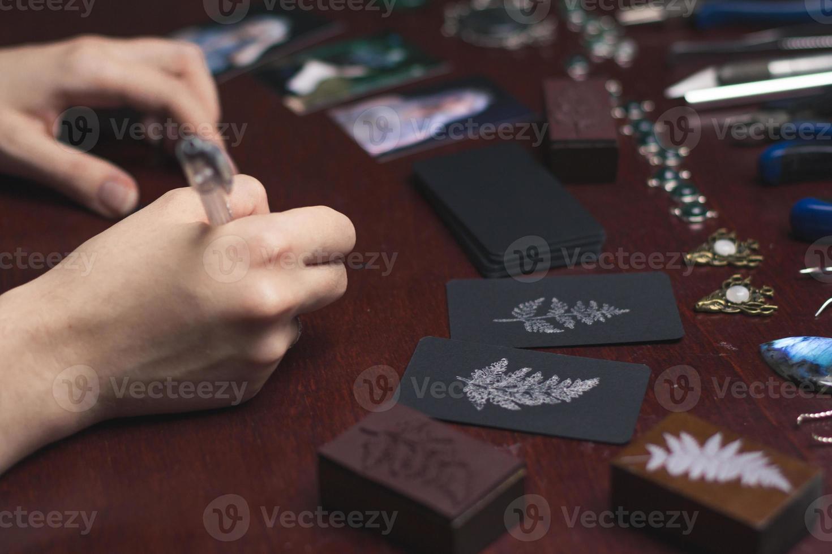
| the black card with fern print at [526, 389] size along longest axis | 8.8 centimetres |
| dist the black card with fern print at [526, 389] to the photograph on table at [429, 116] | 23.0 centimetres |
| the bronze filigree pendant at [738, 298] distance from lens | 53.1 centimetres |
